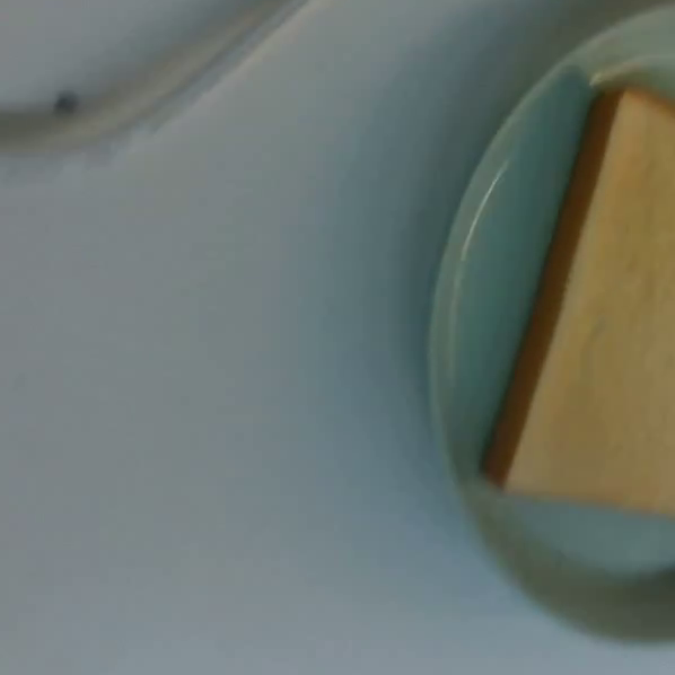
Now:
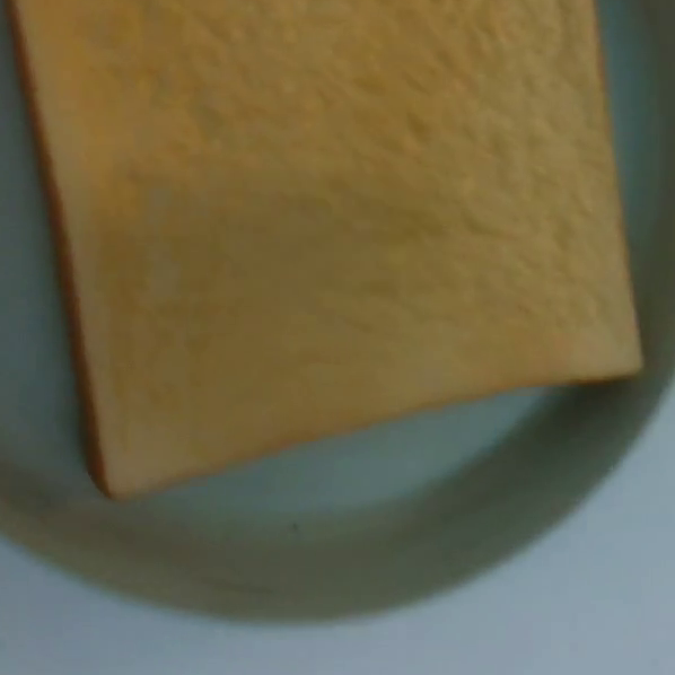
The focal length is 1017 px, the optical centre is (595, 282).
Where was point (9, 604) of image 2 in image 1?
[359, 622]
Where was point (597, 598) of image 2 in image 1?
out of view
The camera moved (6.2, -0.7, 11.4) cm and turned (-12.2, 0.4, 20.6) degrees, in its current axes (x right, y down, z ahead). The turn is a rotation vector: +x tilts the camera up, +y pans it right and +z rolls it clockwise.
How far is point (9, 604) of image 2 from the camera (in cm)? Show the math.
Same point in image 1: (359, 622)
Lens distortion: small
Without the rotation = (359, 622) rotated by (12.2, -0.4, -20.6) degrees = (455, 457)
Parallax in x = 455 - 9 = 446 px
Pixels from centre = 455 - 595 = -140 px
Depth = (focal length * move right - pixels from centre * move ahead) / parallax = (1017 * 6.2 - (-140) * 11.4) / 446 = (6305.4 - (-1596)) / 446 = 7901.4 / 446 = 17.7 cm
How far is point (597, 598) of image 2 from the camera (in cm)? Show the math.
Same point in image 1: out of view, so can't triangulate
Estimated depth ≈ 27.5 cm
